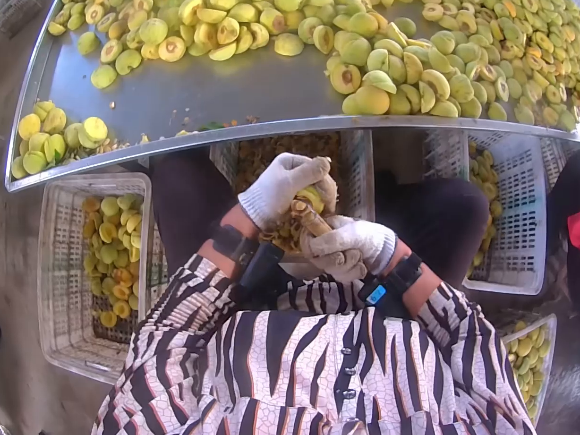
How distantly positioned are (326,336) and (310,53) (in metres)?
0.54

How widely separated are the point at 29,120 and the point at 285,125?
558 millimetres

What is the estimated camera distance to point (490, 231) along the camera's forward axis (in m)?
0.86

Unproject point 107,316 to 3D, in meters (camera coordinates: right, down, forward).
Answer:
(-0.586, 0.321, 0.769)

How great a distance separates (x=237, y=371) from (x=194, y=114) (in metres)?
0.44

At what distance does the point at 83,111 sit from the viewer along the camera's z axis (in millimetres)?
501

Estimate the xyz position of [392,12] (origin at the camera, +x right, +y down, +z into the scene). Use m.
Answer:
(0.267, -0.503, 0.552)

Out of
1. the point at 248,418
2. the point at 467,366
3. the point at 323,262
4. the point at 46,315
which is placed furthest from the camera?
the point at 46,315

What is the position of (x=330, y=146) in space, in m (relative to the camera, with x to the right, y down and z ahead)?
(0.125, -0.217, 0.868)

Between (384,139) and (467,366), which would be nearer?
(467,366)

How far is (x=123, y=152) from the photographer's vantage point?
44.1cm

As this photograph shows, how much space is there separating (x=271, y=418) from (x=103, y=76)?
2.215ft

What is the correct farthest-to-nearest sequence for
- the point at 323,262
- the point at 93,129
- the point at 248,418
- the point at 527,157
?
the point at 527,157
the point at 93,129
the point at 323,262
the point at 248,418

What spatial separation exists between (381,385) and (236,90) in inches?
20.94

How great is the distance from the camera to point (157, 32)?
450mm

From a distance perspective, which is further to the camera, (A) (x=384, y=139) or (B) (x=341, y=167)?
(A) (x=384, y=139)

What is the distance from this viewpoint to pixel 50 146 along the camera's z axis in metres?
0.43

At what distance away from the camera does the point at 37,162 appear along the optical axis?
419mm

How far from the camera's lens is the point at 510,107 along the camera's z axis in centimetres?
55.3

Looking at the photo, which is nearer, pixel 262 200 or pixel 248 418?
pixel 248 418

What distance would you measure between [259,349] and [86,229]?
0.80m

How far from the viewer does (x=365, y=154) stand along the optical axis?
634 mm

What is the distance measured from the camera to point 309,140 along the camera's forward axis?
83.2 cm
